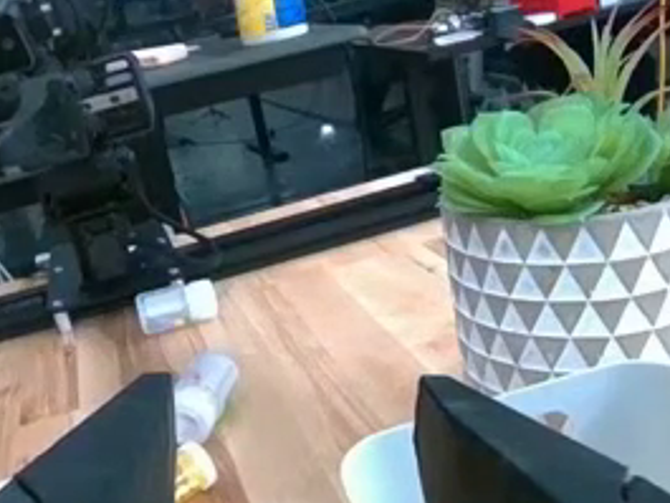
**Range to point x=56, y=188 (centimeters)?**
69 cm.

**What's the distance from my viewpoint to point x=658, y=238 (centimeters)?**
36 cm.

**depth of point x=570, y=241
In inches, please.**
14 in.

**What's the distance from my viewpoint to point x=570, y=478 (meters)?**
0.08 m.

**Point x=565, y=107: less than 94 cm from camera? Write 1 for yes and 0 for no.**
1

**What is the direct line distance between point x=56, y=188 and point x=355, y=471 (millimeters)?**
483 mm.

